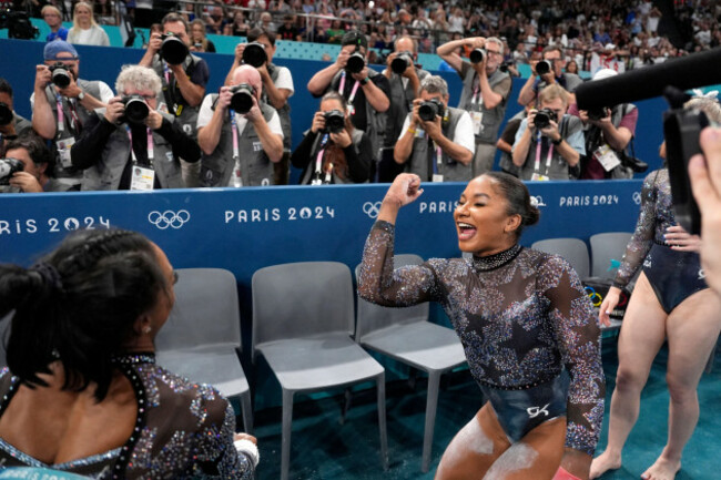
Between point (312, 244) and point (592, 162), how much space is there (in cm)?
254

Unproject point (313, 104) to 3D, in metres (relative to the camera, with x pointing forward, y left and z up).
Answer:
(6.48, 0.56, 1.61)

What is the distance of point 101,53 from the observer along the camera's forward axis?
5.43 metres

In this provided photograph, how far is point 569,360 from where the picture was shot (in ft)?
5.49

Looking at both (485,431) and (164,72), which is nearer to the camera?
(485,431)

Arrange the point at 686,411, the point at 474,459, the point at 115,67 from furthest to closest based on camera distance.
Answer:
the point at 115,67 → the point at 686,411 → the point at 474,459

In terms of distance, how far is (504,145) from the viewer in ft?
14.5

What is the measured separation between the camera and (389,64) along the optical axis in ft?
14.0

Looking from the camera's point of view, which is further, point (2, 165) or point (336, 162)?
point (336, 162)

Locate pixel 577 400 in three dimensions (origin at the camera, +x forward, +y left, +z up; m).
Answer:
(1.61, -0.64, -0.48)

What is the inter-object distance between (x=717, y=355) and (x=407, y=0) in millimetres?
9913

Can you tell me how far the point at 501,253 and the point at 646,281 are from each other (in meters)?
1.09

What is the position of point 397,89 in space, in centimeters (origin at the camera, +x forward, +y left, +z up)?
(479, -33, 133)

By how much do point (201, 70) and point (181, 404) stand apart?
357 cm

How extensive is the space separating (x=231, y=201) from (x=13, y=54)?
12.1 feet

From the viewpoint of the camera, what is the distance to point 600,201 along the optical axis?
4.28 meters

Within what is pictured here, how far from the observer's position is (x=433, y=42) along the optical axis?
915 centimetres

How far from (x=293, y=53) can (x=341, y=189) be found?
5033 millimetres

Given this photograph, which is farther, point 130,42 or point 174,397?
point 130,42

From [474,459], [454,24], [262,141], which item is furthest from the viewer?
[454,24]

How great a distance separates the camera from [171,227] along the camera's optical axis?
2881 mm

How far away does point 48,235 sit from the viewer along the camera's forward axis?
8.56ft

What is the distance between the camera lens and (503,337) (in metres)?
1.76
